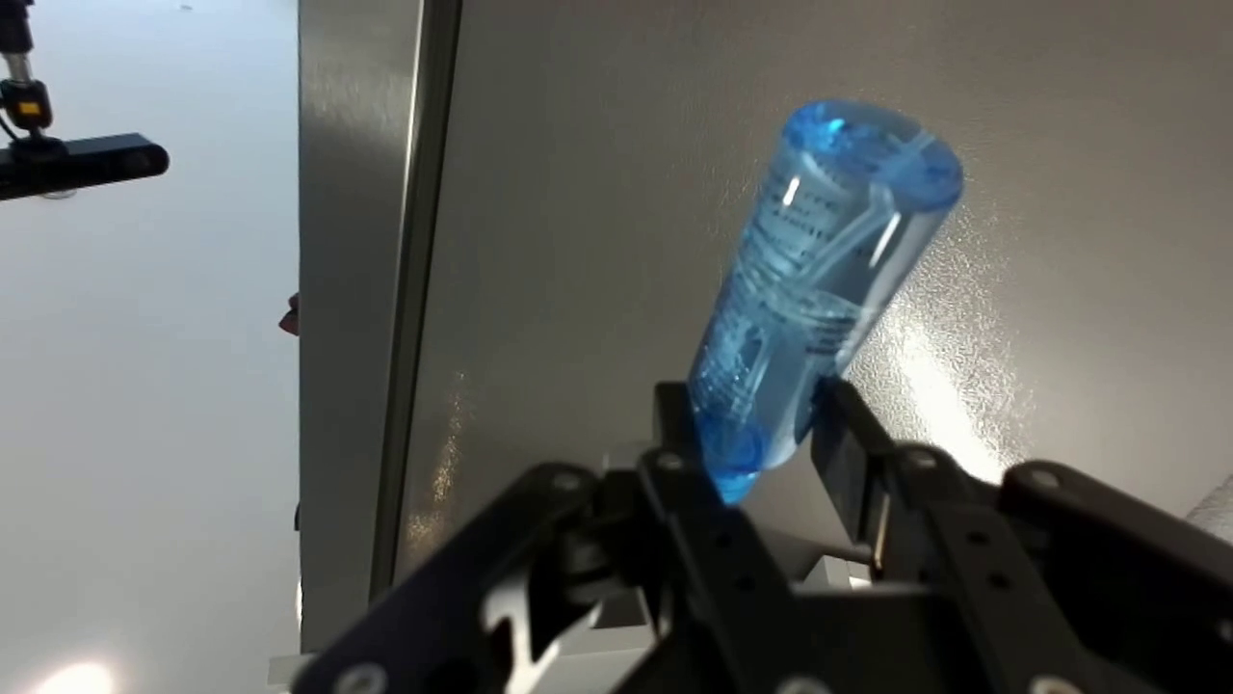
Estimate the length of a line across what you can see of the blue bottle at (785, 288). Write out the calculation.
True size ≈ 3.2 cm
Endpoints: (734, 255), (865, 340)
Size in pixels = √((865 − 734)² + (340 − 255)²) = 156 px
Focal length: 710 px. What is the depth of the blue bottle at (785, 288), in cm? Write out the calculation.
Depth = focal length × true size ÷ size in pixels = 710 × 3.2 ÷ 156 = 14.6 cm
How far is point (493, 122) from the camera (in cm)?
40.5
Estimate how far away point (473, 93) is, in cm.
39.5
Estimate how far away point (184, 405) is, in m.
2.066
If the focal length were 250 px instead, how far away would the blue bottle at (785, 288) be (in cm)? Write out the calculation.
Depth = focal length × true size ÷ size in pixels = 250 × 3.2 ÷ 156 = 5.1 cm
